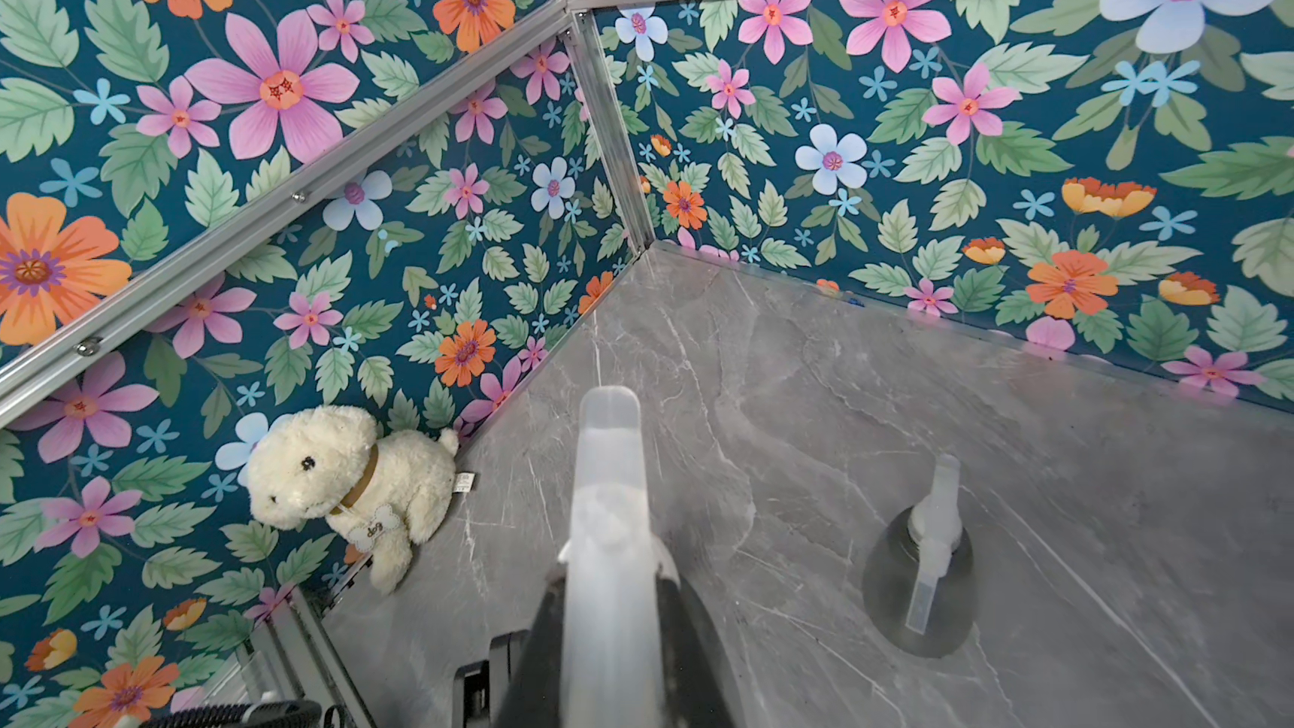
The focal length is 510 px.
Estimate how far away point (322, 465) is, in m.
0.56
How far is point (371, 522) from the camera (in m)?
0.60
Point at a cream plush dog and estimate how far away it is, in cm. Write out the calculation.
Location: (319, 467)
Edges: (271, 426), (439, 524)
Size in pixels = √((439 − 271)² + (524 − 426)²) = 194 px
True size ≈ 22.6 cm
Depth = focal length × true size / size in pixels = 510 × 22.6 / 194 = 59.4 cm
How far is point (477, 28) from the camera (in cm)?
62.9
